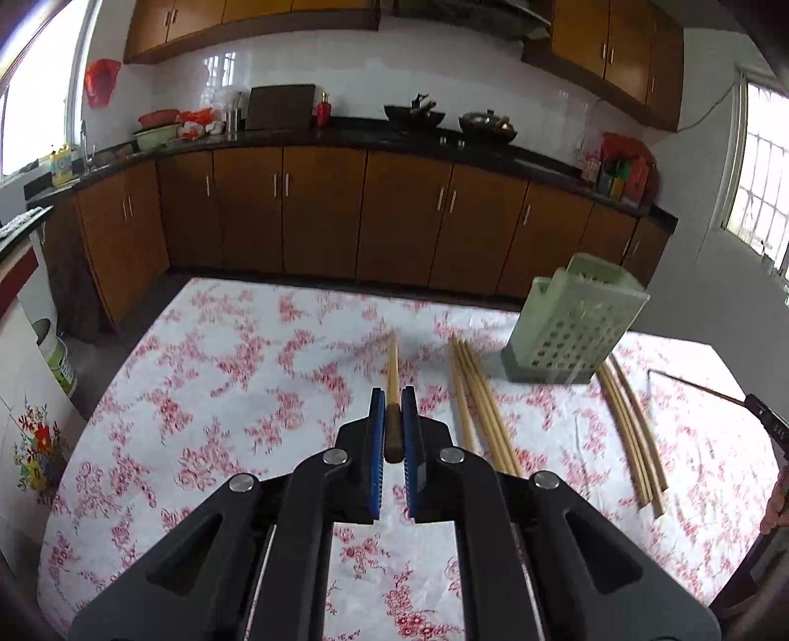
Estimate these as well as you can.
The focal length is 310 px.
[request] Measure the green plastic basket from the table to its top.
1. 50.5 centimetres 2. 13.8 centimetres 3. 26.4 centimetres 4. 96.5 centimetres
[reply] 2
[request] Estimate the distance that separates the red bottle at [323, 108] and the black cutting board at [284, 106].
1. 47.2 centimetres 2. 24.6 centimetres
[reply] 2
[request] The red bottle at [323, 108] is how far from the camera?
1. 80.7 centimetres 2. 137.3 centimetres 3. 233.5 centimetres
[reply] 2
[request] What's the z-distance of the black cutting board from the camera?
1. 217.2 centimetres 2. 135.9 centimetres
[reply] 2
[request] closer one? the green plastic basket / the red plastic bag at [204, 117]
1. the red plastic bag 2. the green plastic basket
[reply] 2
